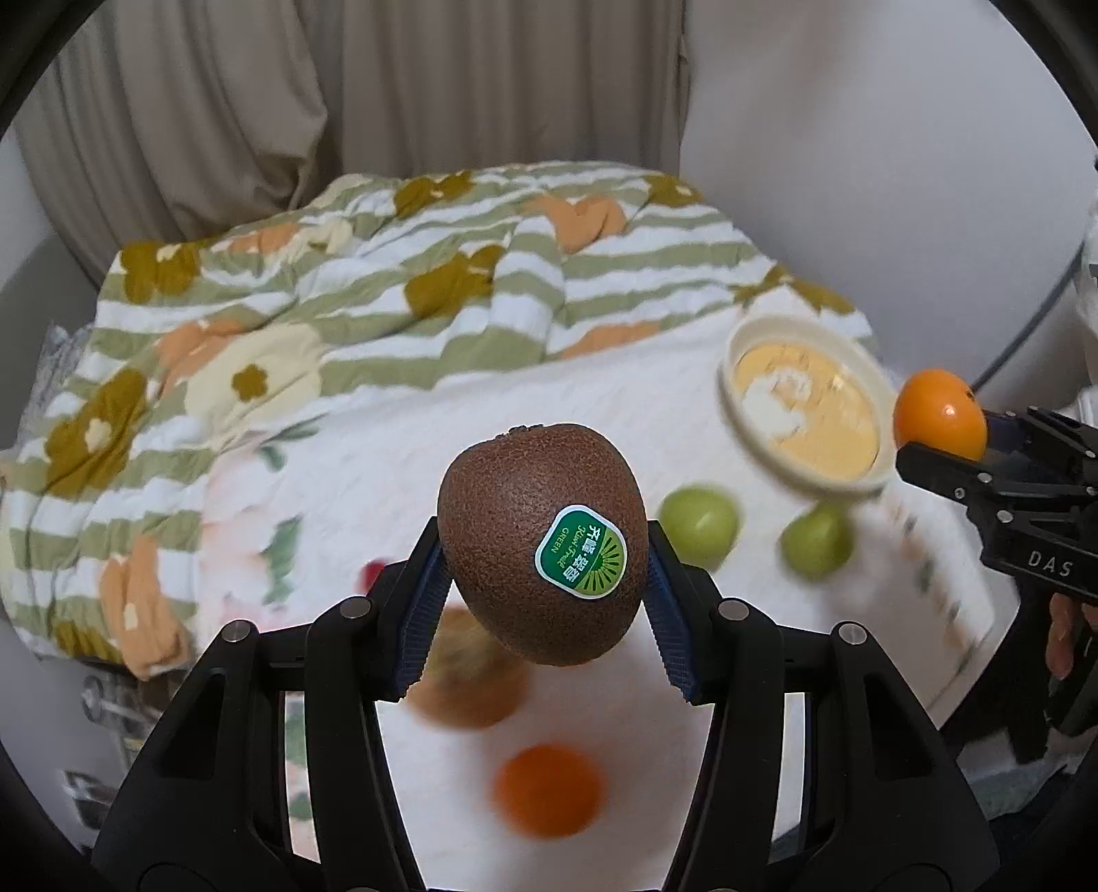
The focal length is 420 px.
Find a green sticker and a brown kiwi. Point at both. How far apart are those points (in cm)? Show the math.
Green sticker: at (581, 556), depth ≈ 8.4 cm
Brown kiwi: at (505, 490), depth ≈ 9.0 cm
Gap across the image ≈ 2.1 cm
Depth gap = 9.0 - 8.4 = 0.6 cm
Distance = √(gap across the image² + depth gap²) = √(2.1² + 0.6²) = 2.2 cm
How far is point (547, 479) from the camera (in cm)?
9.1
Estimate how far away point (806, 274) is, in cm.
88.1
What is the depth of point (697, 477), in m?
0.299
